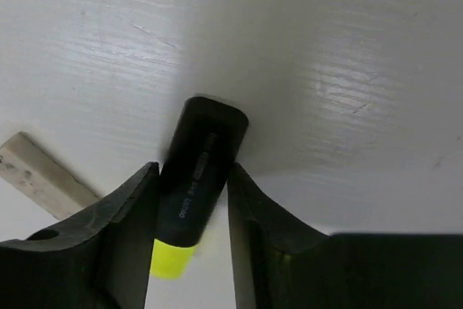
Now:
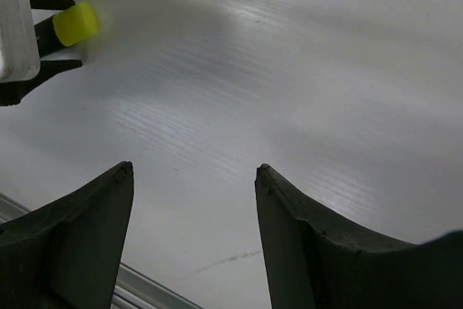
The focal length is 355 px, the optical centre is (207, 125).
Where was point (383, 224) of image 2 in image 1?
out of view
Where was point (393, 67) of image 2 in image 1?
out of view
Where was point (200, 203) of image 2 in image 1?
out of view
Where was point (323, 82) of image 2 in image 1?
out of view
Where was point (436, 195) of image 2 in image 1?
out of view
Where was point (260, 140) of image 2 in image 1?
out of view
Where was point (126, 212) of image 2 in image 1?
on the gripper
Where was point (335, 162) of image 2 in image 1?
out of view
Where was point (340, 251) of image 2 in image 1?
on the gripper
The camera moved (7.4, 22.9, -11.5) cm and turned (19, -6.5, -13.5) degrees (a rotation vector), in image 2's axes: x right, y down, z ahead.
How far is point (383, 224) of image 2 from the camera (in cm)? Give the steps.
In image 1: out of view, so can't triangulate
Depth by eye: about 23.8 cm
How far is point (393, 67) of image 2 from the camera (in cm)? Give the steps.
In image 1: out of view, so can't triangulate
Depth by eye: about 21.2 cm
